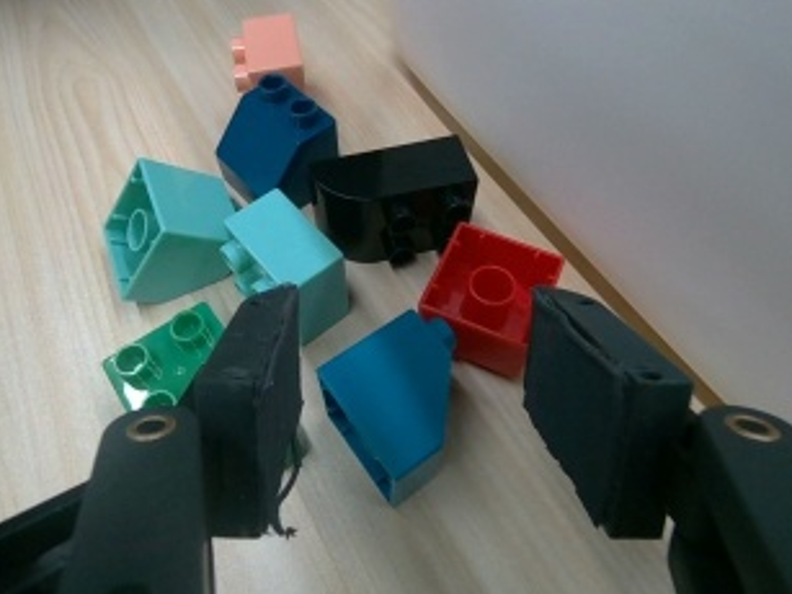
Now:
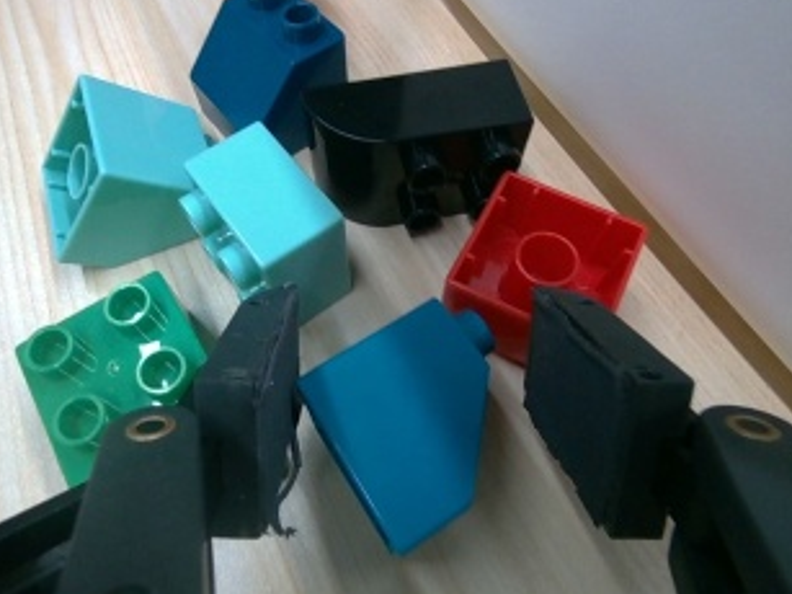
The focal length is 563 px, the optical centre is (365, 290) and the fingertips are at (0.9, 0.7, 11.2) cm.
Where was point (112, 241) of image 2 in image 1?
[163, 282]
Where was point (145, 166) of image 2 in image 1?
[193, 225]
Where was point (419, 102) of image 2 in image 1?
[394, 168]
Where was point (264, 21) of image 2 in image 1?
[273, 112]
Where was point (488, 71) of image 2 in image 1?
[444, 144]
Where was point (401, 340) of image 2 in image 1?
[389, 338]
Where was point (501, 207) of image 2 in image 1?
[457, 249]
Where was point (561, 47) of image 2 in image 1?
[496, 122]
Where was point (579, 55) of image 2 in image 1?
[510, 130]
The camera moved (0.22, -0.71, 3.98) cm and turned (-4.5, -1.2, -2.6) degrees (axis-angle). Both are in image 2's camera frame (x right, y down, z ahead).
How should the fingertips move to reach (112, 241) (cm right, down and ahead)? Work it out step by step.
Same point in image 1: (163, 282)
Lens distortion: small
Without the rotation = (163, 282) rotated by (4.5, 1.2, 2.6) degrees = (177, 229)
Shift in x = 177 - 112 = 65 px
Pixels from centre = 177 - 365 = -188 px
Depth = (focal length * move right - pixels from centre * move ahead) / shift = (563 * 0.22 - (-188) * 3.98) / 65 = (123.86 - (-748.24)) / 65 = 872.1 / 65 = 13.4 cm
Right of the camera = (x - centre x) * depth / focal length = (112 - 365) * 13.4 / 563 = -6.0 cm
Down from the camera = (y - centre y) * depth / focal length = (241 - 290) * 13.4 / 563 = -1.2 cm
From the fingertips = (right, down, depth) - fingertips = (-6.0, -1.2, 13.4) - (0.9, 0.7, 11.2) = (-6.9, -1.9, 2.2) cm
If I closed now, would that point be between the fingertips? no
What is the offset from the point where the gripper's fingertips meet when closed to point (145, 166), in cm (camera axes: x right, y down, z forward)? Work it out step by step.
Same point in image 1: (193, 225)
Lens distortion: small
Without the rotation = (193, 225) rotated by (4.5, 1.2, 2.6) degrees = (208, 173)
Shift in x = 208 - 145 = 63 px
Pixels from centre = 208 - 365 = -157 px
Depth = (focal length * move right - pixels from centre * move ahead) / shift = (563 * 0.22 - (-157) * 3.98) / 63 = (123.86 - (-624.86)) / 63 = 748.72 / 63 = 11.9 cm
Right of the camera = (x - centre x) * depth / focal length = (145 - 365) * 11.9 / 563 = -4.7 cm
Down from the camera = (y - centre y) * depth / focal length = (166 - 290) * 11.9 / 563 = -2.6 cm
From the fingertips = (right, down, depth) - fingertips = (-4.7, -2.6, 11.9) - (0.9, 0.7, 11.2) = (-5.6, -3.3, 0.7) cm
If I closed now, would that point be between the fingertips? no
